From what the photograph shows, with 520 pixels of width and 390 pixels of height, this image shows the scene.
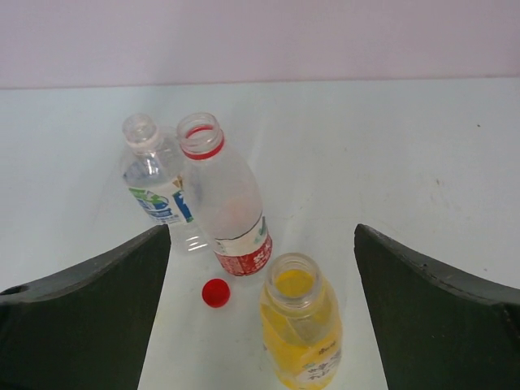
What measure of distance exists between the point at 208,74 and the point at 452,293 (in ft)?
2.058

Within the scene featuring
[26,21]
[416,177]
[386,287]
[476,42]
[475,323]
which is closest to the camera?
[475,323]

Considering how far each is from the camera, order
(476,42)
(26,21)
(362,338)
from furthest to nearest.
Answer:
(26,21) > (476,42) > (362,338)

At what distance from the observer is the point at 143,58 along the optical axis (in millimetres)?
614

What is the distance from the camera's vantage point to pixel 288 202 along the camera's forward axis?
1.433ft

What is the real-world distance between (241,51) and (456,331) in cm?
58.9

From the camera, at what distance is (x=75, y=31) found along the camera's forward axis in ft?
1.922

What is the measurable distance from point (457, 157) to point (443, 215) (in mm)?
106

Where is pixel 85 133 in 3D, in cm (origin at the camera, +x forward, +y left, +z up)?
(58.6, 33.2, 11.8)

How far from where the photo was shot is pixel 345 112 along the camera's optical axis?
0.528 metres

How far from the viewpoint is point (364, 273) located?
0.443 ft

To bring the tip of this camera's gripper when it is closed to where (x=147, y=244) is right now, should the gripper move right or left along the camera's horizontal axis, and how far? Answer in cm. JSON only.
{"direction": "left", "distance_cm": 4.3}

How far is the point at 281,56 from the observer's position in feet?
1.877

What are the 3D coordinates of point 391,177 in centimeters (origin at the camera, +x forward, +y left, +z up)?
(43.9, -17.8, 2.7)

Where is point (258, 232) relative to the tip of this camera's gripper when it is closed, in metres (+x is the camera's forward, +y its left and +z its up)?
(0.140, 0.003, -0.016)

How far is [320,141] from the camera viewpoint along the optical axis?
0.496m

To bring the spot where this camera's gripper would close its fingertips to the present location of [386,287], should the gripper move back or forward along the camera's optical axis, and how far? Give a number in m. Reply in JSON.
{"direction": "back", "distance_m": 0.038}

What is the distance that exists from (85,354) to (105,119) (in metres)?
0.611

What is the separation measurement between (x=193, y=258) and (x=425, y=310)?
0.351m

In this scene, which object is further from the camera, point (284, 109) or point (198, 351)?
point (284, 109)

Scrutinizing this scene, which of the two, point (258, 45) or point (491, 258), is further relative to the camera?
point (258, 45)

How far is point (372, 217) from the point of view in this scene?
406mm

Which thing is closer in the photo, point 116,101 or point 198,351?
point 198,351

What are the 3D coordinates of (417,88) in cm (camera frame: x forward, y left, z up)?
(54.2, -26.4, 18.6)

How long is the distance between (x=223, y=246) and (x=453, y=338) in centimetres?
23.0

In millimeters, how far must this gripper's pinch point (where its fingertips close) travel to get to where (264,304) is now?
62

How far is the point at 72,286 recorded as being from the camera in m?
0.080
